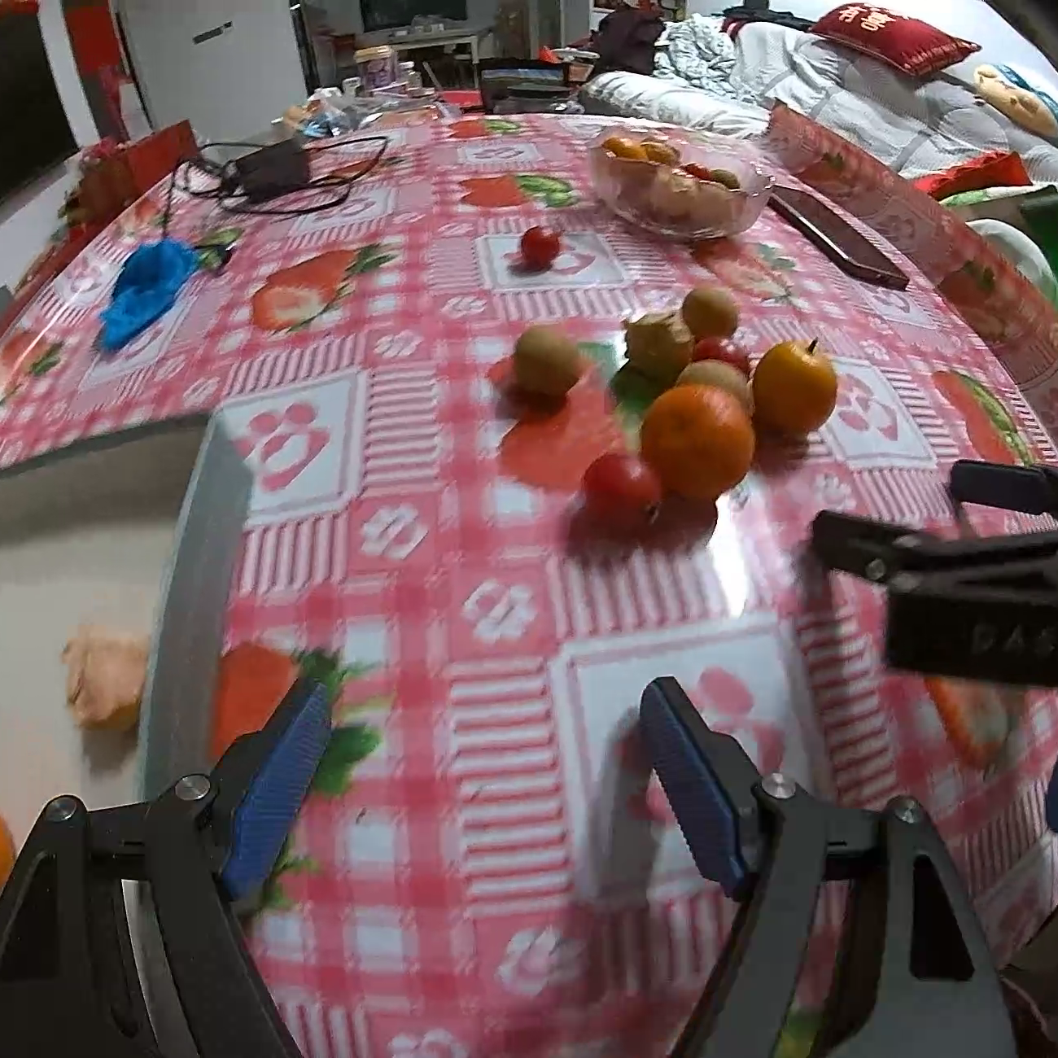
What's the camera depth reading for the peeled fruit at 548,365?
16.1 centimeters
For a 1 centimeter opening, is the red tomato at 620,487 narrow enough? Reply YES or NO.
NO
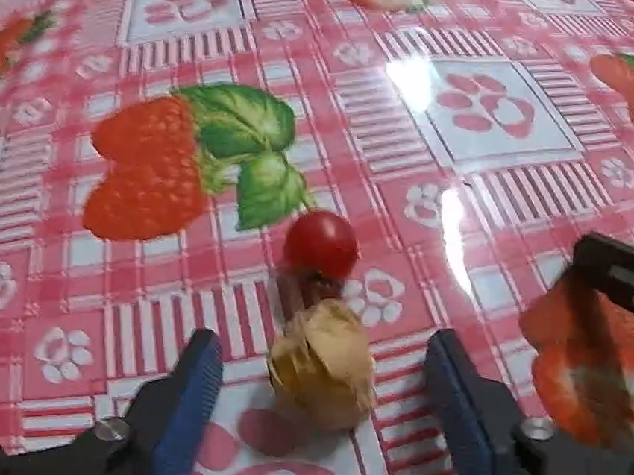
What's the camera depth reading for the red cherry tomato at 319,243?
12.3 centimeters
For a 1 centimeter opening, is the red cherry tomato at 319,243 narrow enough? Reply YES or NO.
NO
